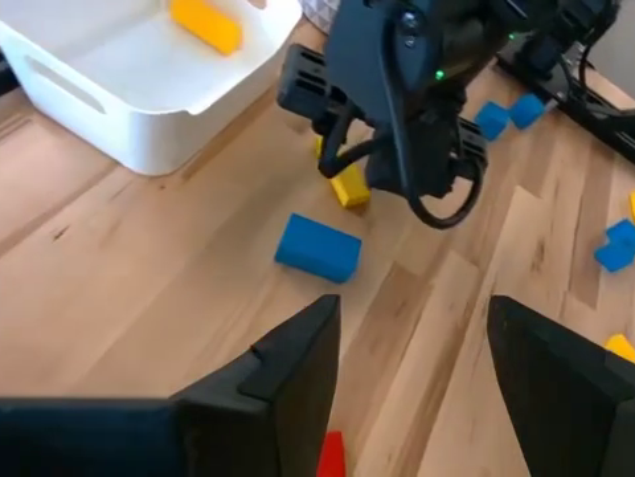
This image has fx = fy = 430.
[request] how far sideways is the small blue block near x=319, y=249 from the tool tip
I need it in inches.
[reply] 2.3 to the left
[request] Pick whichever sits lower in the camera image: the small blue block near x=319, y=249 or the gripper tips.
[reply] the gripper tips
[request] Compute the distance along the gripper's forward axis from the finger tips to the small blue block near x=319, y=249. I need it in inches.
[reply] 8.4
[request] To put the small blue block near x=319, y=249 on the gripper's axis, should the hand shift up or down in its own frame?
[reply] down
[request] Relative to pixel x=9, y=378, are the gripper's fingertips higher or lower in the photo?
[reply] higher
